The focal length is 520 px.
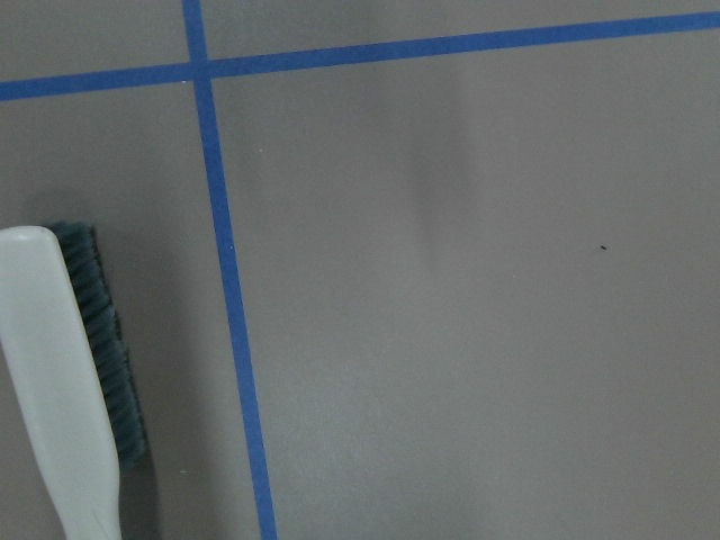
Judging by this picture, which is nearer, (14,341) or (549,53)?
(14,341)

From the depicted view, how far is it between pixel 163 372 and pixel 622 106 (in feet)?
1.063

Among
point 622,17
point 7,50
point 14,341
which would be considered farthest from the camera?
point 622,17

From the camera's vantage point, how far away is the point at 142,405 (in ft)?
1.022

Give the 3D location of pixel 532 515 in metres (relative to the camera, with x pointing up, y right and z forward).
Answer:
(-0.162, 0.112, 0.340)

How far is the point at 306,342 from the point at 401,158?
0.411 ft

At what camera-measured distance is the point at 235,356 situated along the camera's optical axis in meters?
0.313

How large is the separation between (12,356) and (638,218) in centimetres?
36.0

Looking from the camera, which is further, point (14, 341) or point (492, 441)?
point (492, 441)

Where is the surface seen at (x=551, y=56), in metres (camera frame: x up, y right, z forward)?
(0.128, 0.115, 0.315)

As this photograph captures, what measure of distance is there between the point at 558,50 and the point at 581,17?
0.079ft

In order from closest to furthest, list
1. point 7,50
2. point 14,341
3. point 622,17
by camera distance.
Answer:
point 14,341 < point 7,50 < point 622,17

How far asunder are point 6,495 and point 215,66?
0.282 metres

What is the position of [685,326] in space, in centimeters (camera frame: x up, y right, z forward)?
(-3.8, 21.1, 33.8)

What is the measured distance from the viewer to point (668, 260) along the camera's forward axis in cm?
33.3

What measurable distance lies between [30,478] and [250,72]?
27.3 cm

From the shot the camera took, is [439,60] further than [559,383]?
No

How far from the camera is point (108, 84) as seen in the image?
0.963 feet

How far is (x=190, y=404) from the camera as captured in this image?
31.3cm

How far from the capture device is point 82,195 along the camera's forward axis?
298mm

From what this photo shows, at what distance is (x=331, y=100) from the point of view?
306 mm

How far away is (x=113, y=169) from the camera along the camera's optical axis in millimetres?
298

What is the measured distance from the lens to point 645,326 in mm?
336
